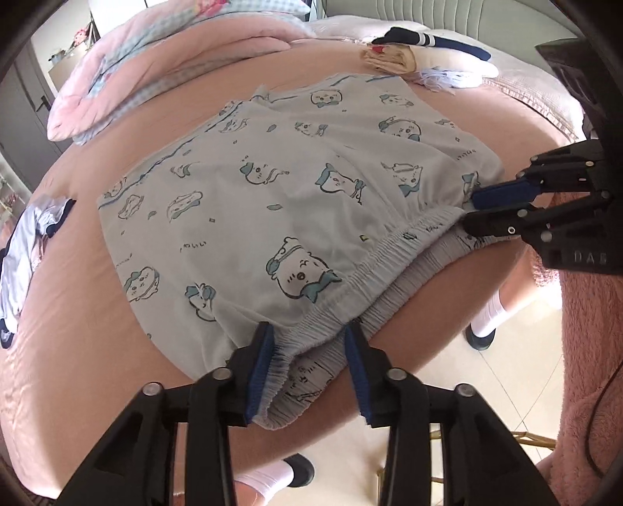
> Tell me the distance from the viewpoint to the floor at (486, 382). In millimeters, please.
464 mm
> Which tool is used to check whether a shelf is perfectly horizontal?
A spirit level
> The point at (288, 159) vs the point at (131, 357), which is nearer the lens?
the point at (131, 357)
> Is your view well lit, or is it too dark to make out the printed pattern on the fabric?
It is well lit, and the printed pattern is easy to make out.
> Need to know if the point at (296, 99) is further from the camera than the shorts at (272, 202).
yep
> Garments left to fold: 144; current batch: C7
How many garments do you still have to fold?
144 garments
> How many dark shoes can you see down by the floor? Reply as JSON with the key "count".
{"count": 2}
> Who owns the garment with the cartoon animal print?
I can't tell from the photo who owns it.
